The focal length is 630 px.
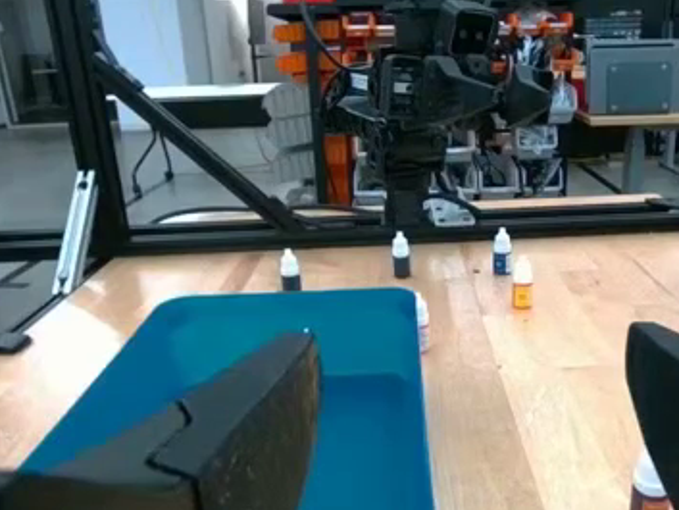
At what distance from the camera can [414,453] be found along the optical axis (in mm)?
379

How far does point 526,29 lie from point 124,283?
183.8cm

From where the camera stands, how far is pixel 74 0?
0.692 meters

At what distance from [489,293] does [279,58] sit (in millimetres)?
2338

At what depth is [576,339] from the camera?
1.639 ft

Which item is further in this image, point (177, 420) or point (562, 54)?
point (562, 54)

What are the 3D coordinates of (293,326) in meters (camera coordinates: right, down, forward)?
(-0.032, 0.052, 0.465)

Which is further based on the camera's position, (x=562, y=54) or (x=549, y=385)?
(x=562, y=54)

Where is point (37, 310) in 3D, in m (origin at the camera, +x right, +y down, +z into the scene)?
(-0.292, 0.054, 0.648)

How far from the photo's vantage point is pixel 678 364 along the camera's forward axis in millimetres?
83

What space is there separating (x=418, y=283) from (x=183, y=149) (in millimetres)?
319

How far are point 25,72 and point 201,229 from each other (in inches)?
157.82

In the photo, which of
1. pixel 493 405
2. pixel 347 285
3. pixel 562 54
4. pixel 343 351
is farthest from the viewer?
pixel 562 54

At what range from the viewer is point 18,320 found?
672 mm

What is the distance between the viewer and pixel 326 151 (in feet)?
9.041

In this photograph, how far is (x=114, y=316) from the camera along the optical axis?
0.624 m

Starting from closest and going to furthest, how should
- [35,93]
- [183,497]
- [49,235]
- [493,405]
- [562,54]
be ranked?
[183,497] < [493,405] < [49,235] < [562,54] < [35,93]

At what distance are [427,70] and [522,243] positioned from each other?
0.958 ft

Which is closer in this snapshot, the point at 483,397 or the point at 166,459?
the point at 166,459

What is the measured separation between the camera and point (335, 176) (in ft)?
9.202

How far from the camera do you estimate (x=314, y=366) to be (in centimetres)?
9.6

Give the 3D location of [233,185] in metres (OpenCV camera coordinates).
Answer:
(-0.124, -0.083, 0.764)

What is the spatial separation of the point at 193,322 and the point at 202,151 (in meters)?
0.333
